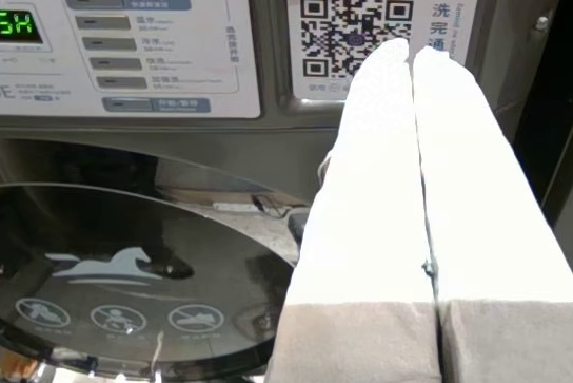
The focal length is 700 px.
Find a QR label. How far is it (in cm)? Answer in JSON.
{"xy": [343, 19], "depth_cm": 37.1}
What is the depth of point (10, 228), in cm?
57.1
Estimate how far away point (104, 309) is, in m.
0.657
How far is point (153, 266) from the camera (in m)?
0.602
